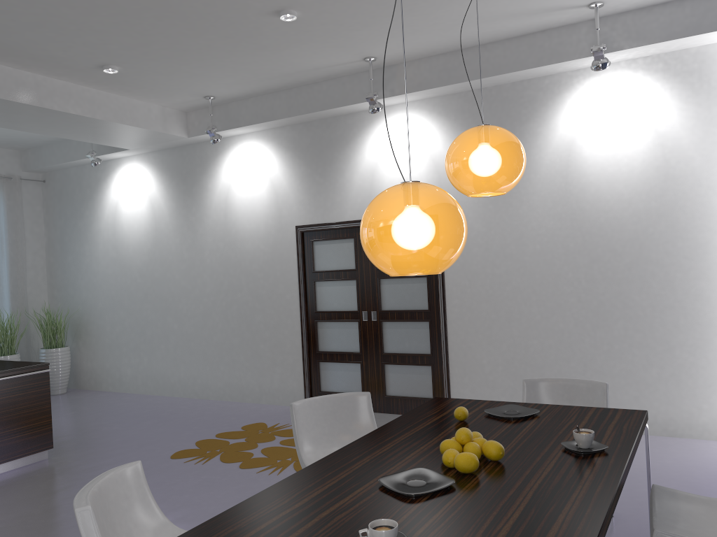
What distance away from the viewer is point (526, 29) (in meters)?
5.25

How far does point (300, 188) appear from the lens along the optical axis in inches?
275

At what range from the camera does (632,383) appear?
533 cm

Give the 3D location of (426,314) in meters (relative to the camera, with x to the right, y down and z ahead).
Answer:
(0.68, 0.46, 6.28)

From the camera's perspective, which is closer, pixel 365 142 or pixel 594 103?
pixel 594 103

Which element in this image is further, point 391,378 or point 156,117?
point 156,117

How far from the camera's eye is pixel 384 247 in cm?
195

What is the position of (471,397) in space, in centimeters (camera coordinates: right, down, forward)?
(110, 126, 605)

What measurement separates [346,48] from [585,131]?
7.31ft

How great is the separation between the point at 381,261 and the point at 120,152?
275 inches

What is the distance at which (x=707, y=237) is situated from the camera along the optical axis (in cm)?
502

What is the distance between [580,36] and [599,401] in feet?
10.3

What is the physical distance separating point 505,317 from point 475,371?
0.62m

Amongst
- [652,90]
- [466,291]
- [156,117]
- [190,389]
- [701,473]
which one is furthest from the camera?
[190,389]

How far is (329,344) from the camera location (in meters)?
6.89

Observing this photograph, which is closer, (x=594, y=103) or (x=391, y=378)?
(x=594, y=103)

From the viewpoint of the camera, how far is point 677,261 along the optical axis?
513 cm

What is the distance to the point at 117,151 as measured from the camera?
7992mm

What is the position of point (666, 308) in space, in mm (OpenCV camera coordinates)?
(2570, 336, 5185)

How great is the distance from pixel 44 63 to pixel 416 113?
3.45m

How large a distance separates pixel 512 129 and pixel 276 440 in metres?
3.62

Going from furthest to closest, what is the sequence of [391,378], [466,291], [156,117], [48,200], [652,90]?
[48,200]
[156,117]
[391,378]
[466,291]
[652,90]

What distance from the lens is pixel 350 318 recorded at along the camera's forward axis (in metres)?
6.72
